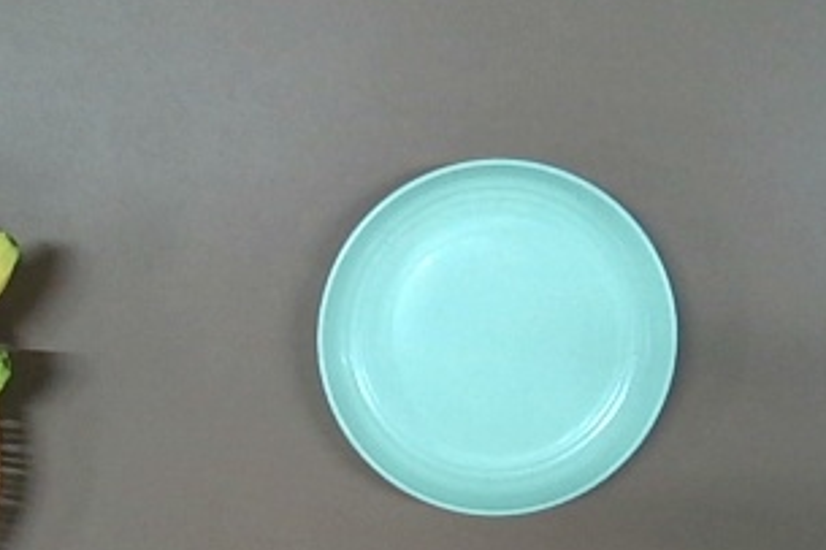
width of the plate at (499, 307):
0.198 meters
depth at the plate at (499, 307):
0.596 meters
